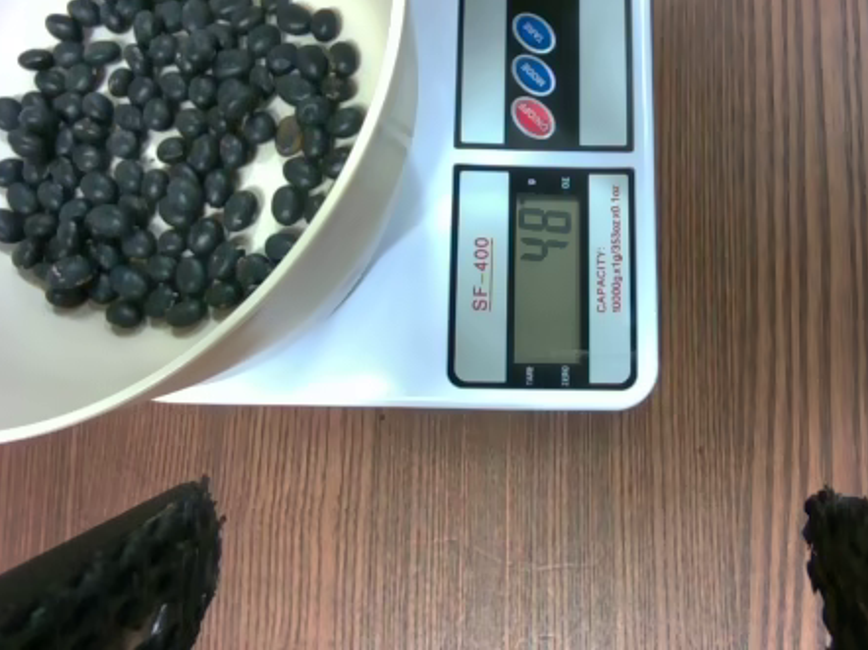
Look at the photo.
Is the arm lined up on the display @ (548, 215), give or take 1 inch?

yep

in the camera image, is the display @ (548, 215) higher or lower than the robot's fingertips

higher

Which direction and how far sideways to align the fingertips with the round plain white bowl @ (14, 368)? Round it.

left by 5 inches

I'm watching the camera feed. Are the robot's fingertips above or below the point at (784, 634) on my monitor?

above

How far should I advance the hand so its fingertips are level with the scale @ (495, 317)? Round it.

approximately 4 inches

